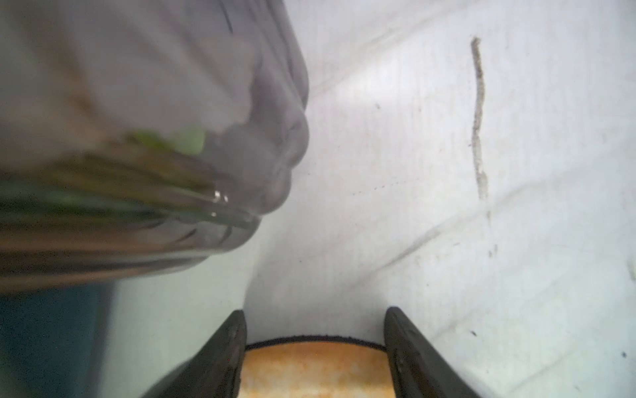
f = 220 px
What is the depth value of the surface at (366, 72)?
That's 10.1 cm.
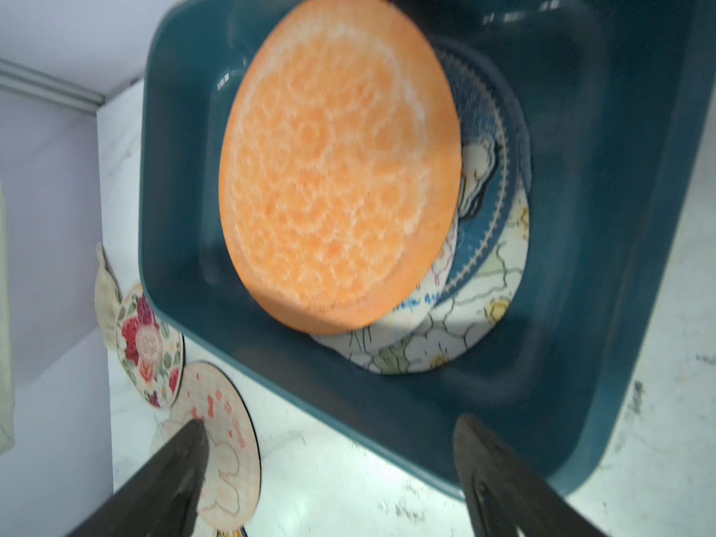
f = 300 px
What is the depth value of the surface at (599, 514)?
That's 17.9 cm.
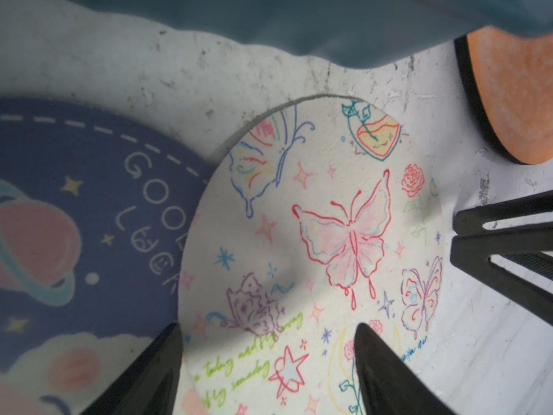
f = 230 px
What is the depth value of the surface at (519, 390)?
That's 24.1 cm.
